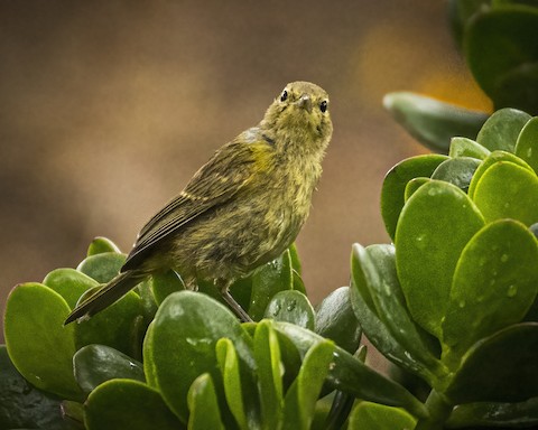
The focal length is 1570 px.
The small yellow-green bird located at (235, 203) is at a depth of 479 millimeters.
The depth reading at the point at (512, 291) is 283 millimeters.
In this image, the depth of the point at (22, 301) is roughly 306 millimeters.
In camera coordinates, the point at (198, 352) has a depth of 285 millimeters.
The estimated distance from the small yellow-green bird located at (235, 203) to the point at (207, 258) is 35 millimeters.
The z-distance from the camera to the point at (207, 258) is 449 millimeters.
